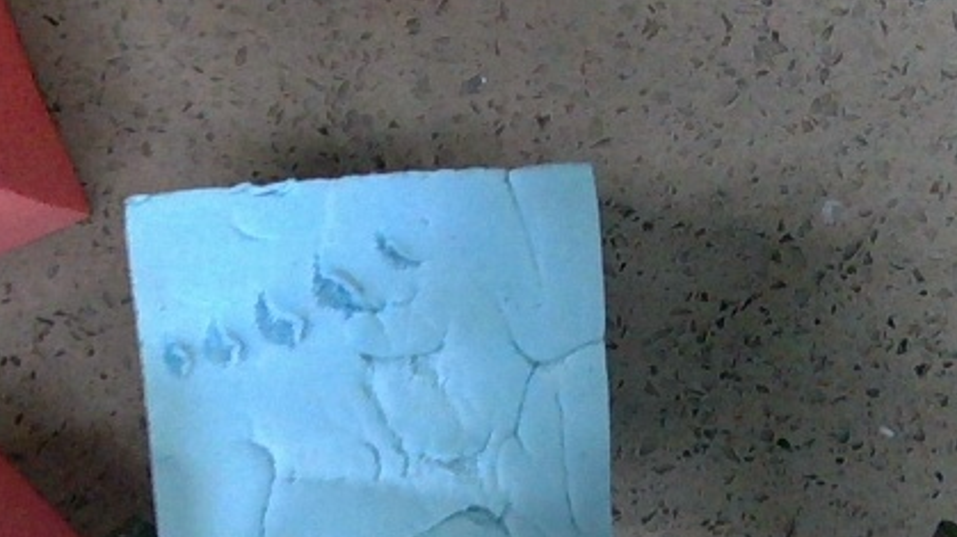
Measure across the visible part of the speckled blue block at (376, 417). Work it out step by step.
True size ≈ 5.4 cm
Edge pixels: (152, 433), (606, 401)
Size in pixels = √((606 - 152)² + (433 - 401)²) = 455 px
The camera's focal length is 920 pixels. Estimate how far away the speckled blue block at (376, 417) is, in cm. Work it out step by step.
Depth = focal length × true size / size in pixels = 920 × 5.4 / 455 = 10.9 cm
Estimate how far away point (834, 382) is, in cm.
17.0
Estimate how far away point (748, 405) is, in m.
0.17
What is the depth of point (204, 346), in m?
0.11
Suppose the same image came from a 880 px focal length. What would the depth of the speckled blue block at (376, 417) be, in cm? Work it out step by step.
Depth = focal length × true size / size in pixels = 880 × 5.4 / 455 = 10.4 cm
